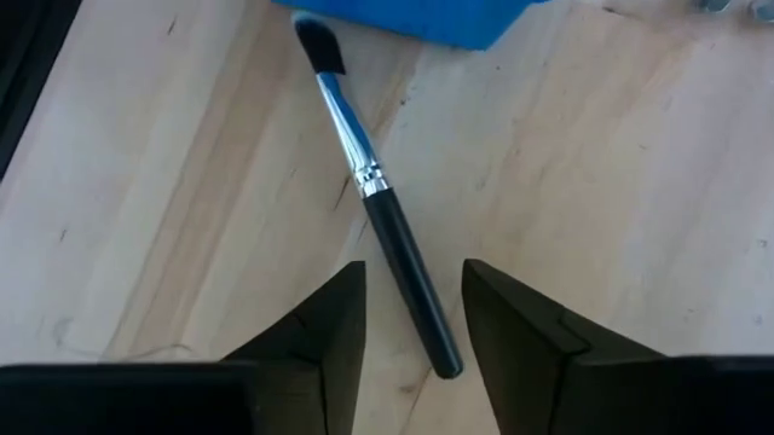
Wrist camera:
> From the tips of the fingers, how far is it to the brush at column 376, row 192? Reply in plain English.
The straight-line distance between the gripper tips and the brush at column 376, row 192 is 0.041 meters.
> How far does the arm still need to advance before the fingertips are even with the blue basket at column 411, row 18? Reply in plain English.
Along the tool axis, the blue basket at column 411, row 18 sits beyond the tool tip by 0.053 meters.
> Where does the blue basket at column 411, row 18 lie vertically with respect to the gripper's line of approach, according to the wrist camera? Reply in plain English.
In the end effector frame, the vertical misalignment between the approach axis and the blue basket at column 411, row 18 is 0.072 meters up.
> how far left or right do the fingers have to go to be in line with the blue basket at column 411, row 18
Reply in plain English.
The side-to-side move that centers the gripper on the blue basket at column 411, row 18 is 0.001 meters left.
